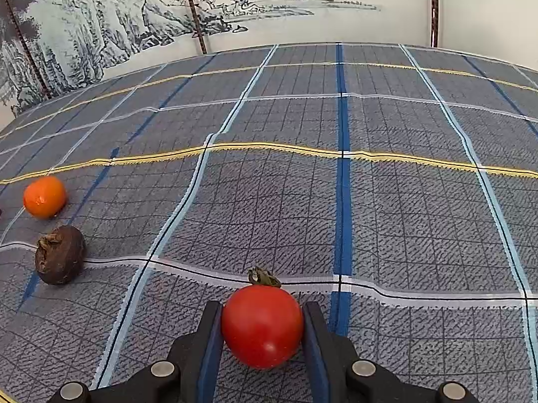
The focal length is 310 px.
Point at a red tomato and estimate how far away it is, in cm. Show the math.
Pixel: (262, 326)
Edge pixels: (230, 295), (296, 353)
Apparent span = sqrt((296 - 230)^2 + (353 - 295)^2) = 88 px
Physical span ≈ 3.2 cm
Depth = focal length * physical span / apparent span = 310 * 3.2 / 88 = 11.3 cm
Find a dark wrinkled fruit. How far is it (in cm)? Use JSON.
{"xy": [60, 255], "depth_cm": 16.5}
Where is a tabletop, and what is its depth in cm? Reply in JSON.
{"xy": [414, 202], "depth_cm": 16.9}
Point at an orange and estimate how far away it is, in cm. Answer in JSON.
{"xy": [45, 196], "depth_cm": 21.1}
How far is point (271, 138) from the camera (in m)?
0.24
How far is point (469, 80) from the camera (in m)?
0.29
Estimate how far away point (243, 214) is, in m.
0.18
